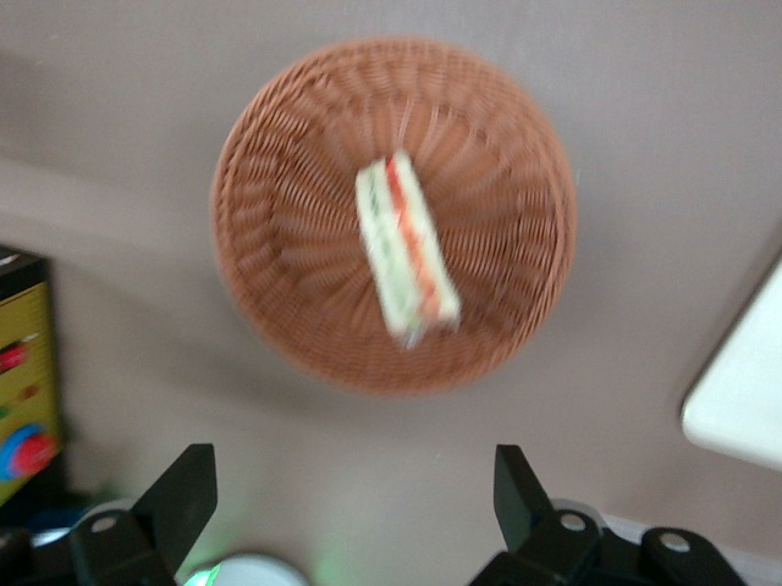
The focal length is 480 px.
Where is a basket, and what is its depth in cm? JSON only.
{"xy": [281, 245], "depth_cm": 44.0}
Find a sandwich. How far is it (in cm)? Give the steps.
Location: (407, 250)
Endpoints: (369, 262), (436, 238)
Size in pixels = √((436 - 369)² + (262 - 238)²) = 71 px
True size ≈ 5.1 cm
Distance = focal length · true size / size in pixels = 480 · 5.1 / 71 = 34.5 cm
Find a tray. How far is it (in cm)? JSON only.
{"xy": [744, 402], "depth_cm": 46.3}
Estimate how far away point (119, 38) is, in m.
0.393
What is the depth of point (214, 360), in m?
0.514
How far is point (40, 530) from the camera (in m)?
0.548
